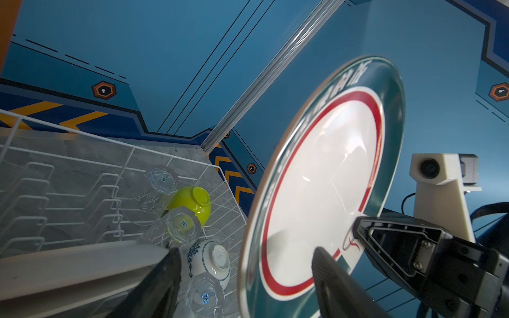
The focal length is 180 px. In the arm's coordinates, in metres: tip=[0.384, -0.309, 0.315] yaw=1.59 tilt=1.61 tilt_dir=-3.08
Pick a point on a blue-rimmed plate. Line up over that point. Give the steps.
Blue-rimmed plate: at (327, 179)
Where the gripper would land: (246, 258)
Offset right in the image ≈ 0.025 m
Offset up in the image ≈ 0.038 m
Image right, in the arm's axes = (cos(yaw), sin(yaw)) = (cos(1.59), sin(1.59)) = (-0.019, 1.000)
Image up, in the arm's axes = (-sin(yaw), cos(yaw)) = (-1.000, -0.019)
Move = offset right · image right + offset up · image up = 0.025 · (-0.019, 1.000) + 0.038 · (-1.000, -0.019) = (-0.038, 0.024) m
Target = tip + move = (0.384, -0.309) + (-0.038, 0.024) = (0.346, -0.285) m
Distance to move = √((-0.038)² + 0.024²) = 0.045 m
Lined up already (within 0.02 m)? 0.045 ≥ 0.02, so no
